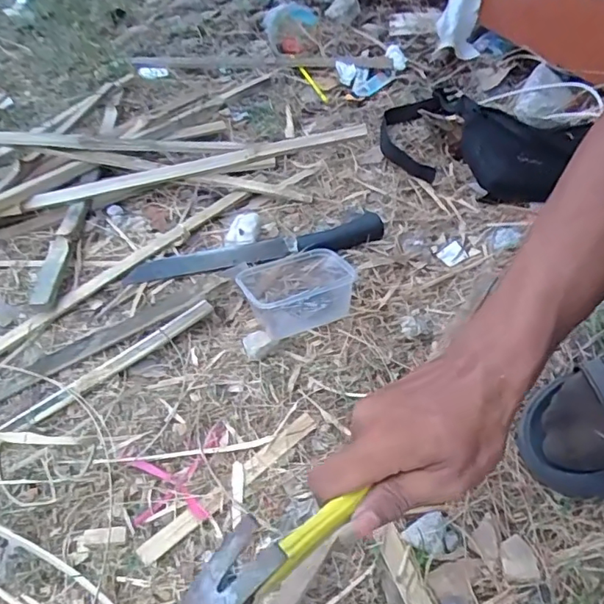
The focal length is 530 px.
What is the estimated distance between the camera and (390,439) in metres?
0.283

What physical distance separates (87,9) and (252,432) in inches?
45.71

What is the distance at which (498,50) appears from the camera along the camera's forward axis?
90.1 centimetres

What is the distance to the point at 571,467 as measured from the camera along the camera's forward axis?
1.328 feet

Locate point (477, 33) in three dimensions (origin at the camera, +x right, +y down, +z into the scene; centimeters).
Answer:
(30.6, -46.7, 93.1)

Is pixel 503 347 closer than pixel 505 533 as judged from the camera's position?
Yes

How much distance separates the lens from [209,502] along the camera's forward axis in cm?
42.0

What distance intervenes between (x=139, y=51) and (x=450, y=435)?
979 millimetres

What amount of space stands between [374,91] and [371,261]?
1.287 ft

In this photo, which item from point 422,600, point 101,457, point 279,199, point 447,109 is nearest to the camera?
point 422,600

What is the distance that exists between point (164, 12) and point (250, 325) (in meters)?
0.917

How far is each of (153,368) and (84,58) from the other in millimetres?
749

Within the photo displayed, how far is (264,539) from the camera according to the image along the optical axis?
15.90 inches

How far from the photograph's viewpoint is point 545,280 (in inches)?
12.32

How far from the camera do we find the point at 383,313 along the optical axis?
542mm

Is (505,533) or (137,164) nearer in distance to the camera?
(505,533)

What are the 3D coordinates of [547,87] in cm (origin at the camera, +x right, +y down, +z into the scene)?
(36.4, -31.8, 79.2)

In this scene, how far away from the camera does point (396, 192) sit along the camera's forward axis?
67.5cm

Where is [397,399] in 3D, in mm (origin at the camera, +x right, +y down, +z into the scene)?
(54, 55, 304)

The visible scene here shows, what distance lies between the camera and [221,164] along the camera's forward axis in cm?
69.4

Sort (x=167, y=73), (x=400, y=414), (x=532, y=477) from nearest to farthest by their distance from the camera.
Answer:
(x=400, y=414) < (x=532, y=477) < (x=167, y=73)

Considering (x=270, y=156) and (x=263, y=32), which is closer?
(x=270, y=156)

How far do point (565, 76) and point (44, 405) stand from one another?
830 mm
